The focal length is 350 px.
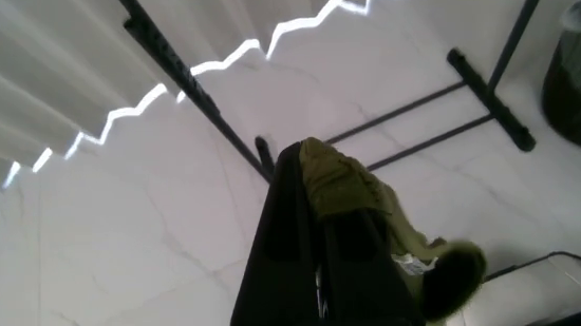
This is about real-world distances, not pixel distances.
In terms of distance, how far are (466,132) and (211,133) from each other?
0.872m

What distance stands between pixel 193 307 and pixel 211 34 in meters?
0.976

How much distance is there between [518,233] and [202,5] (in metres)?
1.205

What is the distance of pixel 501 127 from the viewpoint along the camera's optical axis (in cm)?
103.4

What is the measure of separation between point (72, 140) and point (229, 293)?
996 millimetres

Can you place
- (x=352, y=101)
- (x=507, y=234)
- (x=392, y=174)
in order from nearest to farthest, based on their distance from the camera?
(x=507, y=234), (x=392, y=174), (x=352, y=101)

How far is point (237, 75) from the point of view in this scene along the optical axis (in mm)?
1380

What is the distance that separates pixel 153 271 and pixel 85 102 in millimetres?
748

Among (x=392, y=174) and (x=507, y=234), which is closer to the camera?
(x=507, y=234)

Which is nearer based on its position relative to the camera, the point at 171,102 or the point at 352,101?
the point at 352,101

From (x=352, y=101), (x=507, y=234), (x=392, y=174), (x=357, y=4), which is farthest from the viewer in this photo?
(x=357, y=4)

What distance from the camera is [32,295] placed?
3.925 ft

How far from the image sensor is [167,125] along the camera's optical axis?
136.6cm

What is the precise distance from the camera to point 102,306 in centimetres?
110.9

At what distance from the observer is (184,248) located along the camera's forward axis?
1.124 meters

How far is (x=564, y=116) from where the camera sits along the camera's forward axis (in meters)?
0.932

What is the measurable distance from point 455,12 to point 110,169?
145.5 cm

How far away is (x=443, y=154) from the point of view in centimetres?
104.4

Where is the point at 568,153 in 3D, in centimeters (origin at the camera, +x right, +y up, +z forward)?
(77.2, 2.6, 96.2)

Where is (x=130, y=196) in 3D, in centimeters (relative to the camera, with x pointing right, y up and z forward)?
(-60.9, -12.9, 126.5)

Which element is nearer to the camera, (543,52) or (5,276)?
(543,52)

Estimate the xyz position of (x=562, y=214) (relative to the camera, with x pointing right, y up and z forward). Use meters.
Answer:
(0.713, -0.136, 0.908)

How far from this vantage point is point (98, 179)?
4.383ft
